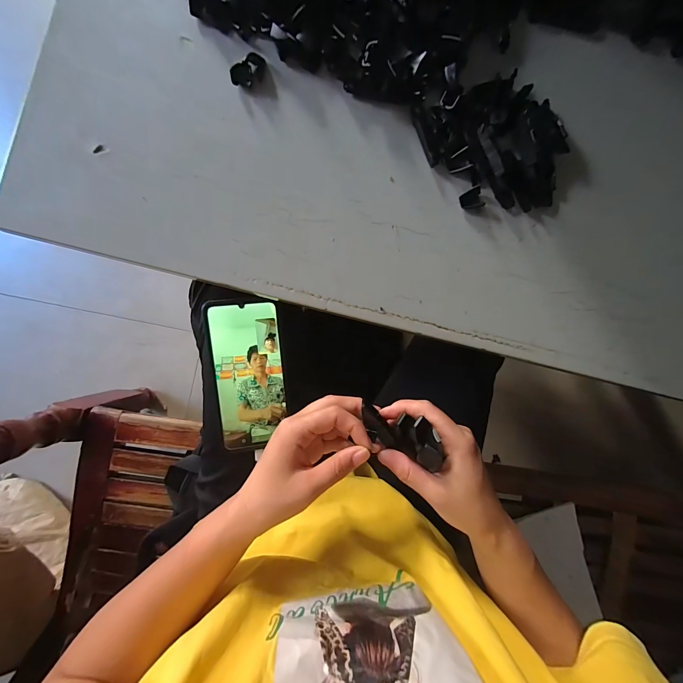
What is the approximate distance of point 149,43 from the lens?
29.3cm

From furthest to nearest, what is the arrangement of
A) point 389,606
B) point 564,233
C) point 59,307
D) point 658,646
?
point 59,307 → point 658,646 → point 564,233 → point 389,606

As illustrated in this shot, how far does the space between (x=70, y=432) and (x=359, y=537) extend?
0.49 m

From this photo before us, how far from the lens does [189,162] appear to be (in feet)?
0.96

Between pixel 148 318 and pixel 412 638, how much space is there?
918 mm

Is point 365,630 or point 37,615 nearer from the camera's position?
point 365,630

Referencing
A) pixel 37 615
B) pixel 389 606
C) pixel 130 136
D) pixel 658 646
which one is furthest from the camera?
pixel 658 646

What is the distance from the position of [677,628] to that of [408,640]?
0.78 m

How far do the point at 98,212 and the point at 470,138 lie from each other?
35.4cm

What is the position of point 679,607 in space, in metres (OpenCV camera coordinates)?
(0.641, 0.505, 0.595)

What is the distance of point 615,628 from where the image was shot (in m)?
0.24

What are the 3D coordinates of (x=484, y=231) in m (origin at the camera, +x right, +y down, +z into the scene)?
(0.144, -0.111, 0.316)

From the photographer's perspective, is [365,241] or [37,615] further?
[37,615]

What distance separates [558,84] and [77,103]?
1.519ft

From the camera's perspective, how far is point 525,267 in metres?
0.32

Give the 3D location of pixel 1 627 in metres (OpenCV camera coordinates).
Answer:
(-0.513, 0.432, 0.472)

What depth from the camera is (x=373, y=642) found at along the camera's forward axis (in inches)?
8.09

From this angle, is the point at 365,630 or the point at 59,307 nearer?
the point at 365,630

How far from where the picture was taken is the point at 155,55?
29.3cm

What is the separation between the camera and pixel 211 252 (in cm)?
29.0

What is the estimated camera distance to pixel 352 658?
0.20m

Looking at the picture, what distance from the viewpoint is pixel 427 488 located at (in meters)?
0.25

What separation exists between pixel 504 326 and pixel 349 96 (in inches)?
10.78
